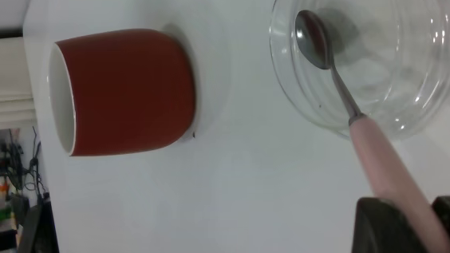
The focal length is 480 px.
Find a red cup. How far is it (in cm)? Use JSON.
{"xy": [123, 88], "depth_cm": 32.0}
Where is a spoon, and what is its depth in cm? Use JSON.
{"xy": [391, 180], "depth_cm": 12.4}
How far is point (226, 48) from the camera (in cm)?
30.9
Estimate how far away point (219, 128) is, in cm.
33.1
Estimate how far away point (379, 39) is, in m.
0.20
